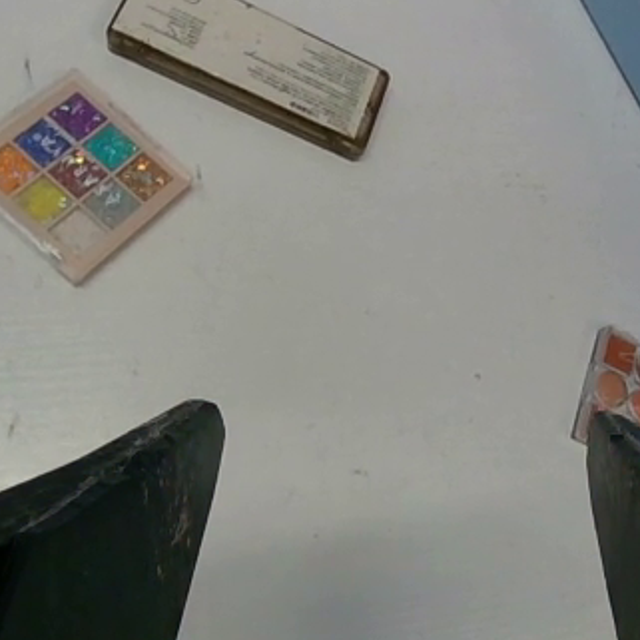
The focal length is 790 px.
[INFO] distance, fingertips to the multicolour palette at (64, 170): 10.0 inches.
